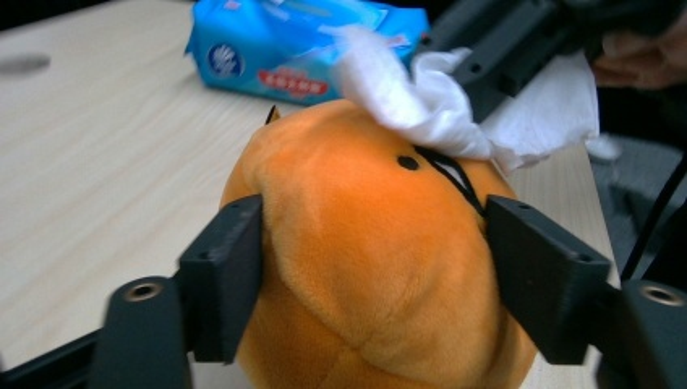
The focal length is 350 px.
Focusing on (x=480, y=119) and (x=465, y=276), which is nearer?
(x=465, y=276)

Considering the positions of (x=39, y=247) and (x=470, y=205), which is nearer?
(x=470, y=205)

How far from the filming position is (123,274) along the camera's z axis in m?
0.18

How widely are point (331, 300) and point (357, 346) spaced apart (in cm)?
1.1

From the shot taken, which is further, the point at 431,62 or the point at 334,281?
the point at 431,62

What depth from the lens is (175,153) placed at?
0.832 ft

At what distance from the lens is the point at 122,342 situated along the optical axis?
0.165 feet

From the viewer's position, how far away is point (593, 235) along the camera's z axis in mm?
222

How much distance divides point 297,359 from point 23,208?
8.82 inches

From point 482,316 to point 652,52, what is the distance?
0.17m

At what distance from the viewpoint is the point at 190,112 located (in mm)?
293

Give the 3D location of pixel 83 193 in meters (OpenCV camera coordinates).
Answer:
(-0.163, -0.001, 0.219)

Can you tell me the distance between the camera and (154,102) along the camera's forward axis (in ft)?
0.99

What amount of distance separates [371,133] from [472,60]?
3.4 cm

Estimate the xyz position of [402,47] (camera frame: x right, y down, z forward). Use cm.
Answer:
(4.5, -11.3, 27.0)

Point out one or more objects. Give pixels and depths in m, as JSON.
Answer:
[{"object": "pack", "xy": [298, 42], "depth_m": 0.277}]

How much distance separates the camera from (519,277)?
78 millimetres

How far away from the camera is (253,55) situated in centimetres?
28.5
